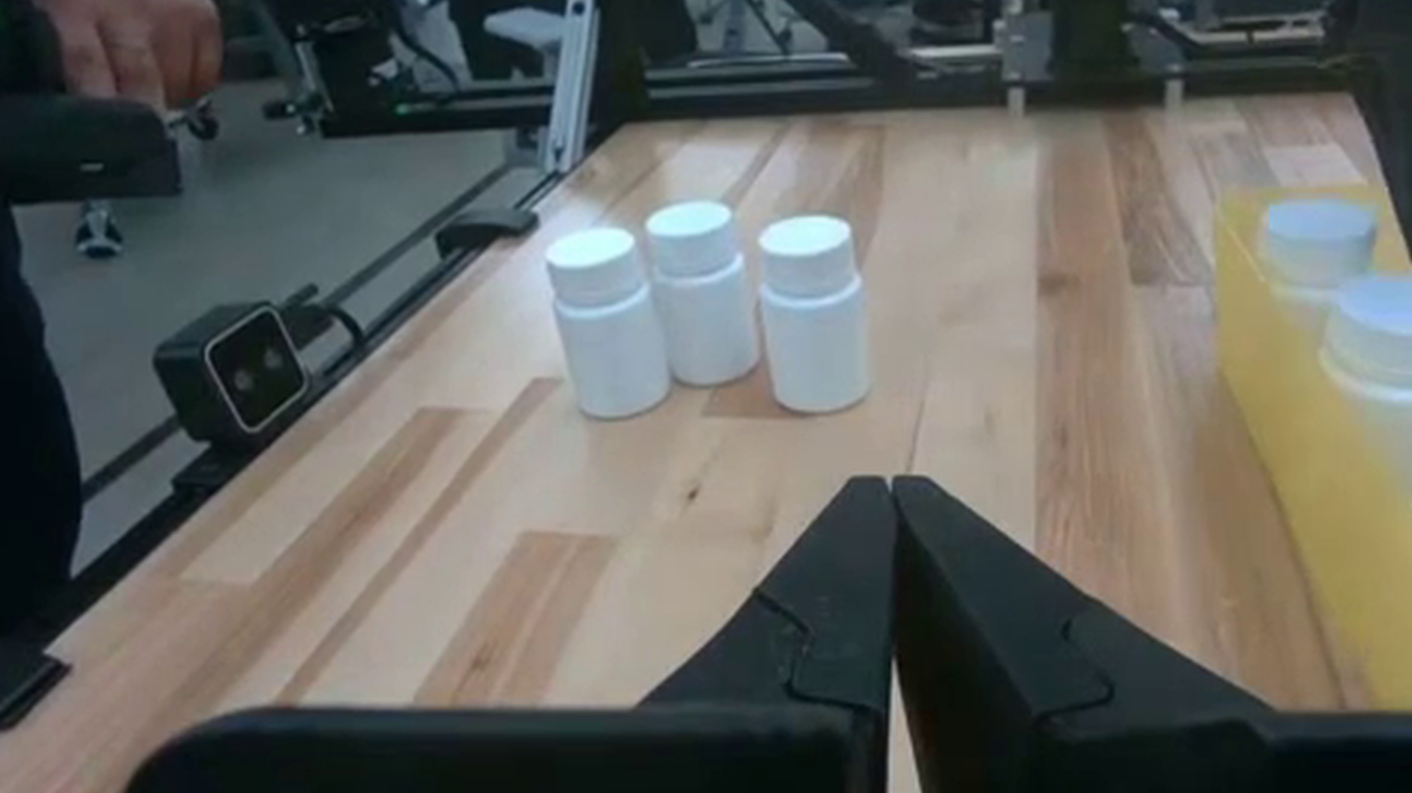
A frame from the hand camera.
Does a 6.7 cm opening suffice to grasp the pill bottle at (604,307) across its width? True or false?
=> True
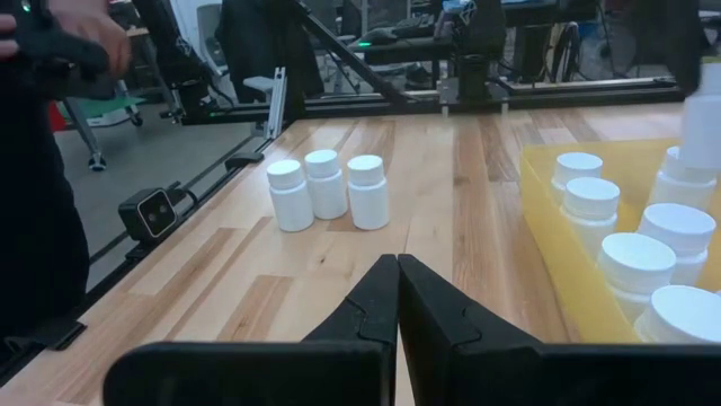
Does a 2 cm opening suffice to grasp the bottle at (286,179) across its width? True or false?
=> False
